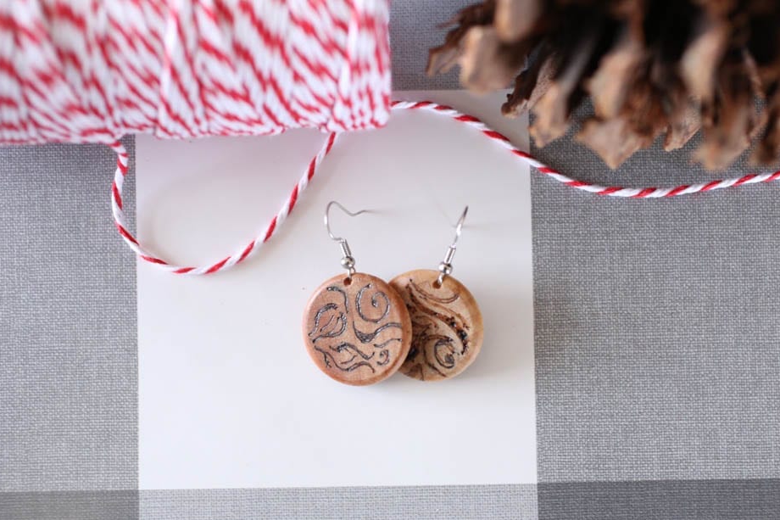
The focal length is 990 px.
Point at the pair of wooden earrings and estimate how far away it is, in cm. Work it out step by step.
Location: (391, 321)
Opposite edges: (303, 320), (481, 323)
Apparent size = √((481 − 303)² + (323 − 320)²) = 178 px
Real size ≈ 4.0 cm
Depth = focal length × real size / apparent size = 990 × 4.0 / 178 = 22.2 cm
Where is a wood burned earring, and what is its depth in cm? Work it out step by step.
Location: (355, 323)
Opposite edges: (329, 203), (369, 383)
Apparent size = √((369 − 329)² + (383 − 203)²) = 184 px
Real size ≈ 4.2 cm
Depth = focal length × real size / apparent size = 990 × 4.2 / 184 = 22.6 cm
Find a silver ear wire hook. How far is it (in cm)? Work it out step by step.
Location: (451, 251)
Opposite edges: (438, 285), (465, 206)
Apparent size = √((465 − 438)² + (285 − 206)²) = 83 px
Real size ≈ 1.9 cm
Depth = focal length × real size / apparent size = 990 × 1.9 / 83 = 22.7 cm
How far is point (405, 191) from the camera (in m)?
0.23
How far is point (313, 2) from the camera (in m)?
0.19
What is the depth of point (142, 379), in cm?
23.5
